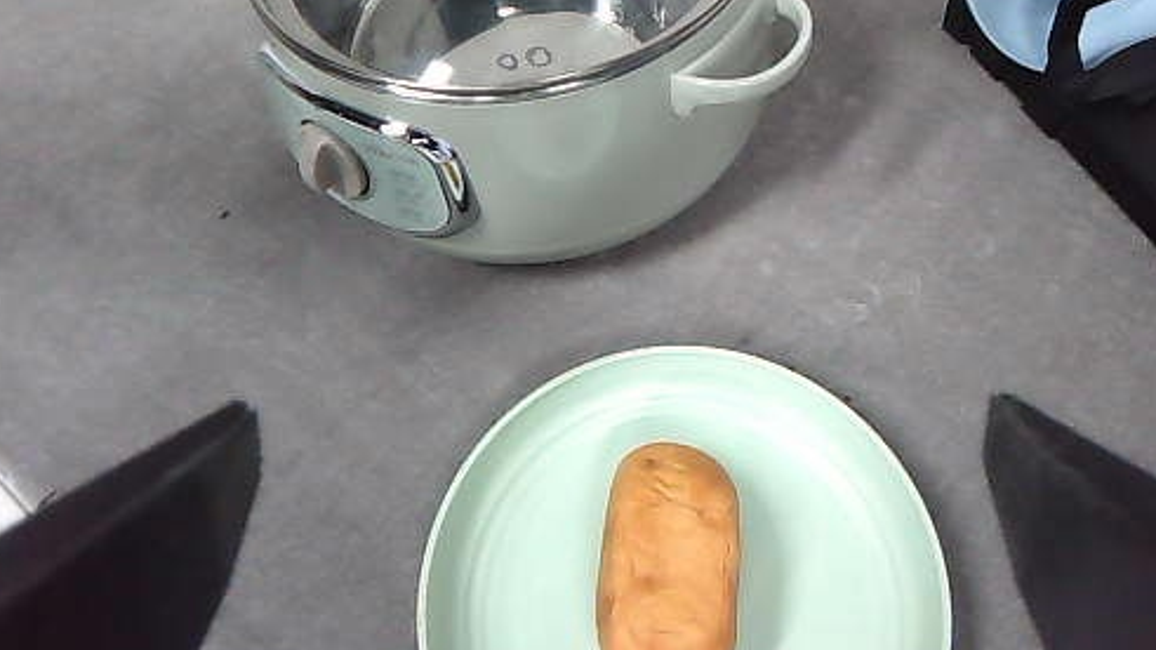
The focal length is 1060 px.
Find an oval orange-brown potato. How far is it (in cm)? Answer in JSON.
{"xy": [667, 575], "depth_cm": 37.6}
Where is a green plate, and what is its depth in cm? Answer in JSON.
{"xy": [846, 618], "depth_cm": 40.9}
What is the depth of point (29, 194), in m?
0.570
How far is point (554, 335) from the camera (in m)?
0.500
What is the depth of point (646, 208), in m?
0.485
